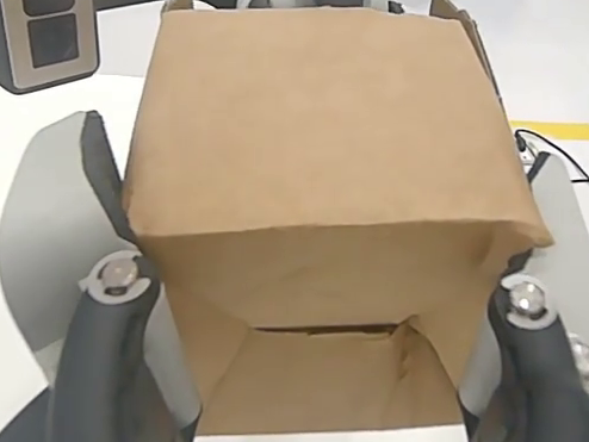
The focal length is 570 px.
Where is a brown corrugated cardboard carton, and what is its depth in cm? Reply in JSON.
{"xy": [330, 203], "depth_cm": 10.0}
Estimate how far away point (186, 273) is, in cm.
10.0
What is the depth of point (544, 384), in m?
0.08
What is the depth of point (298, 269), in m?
0.10
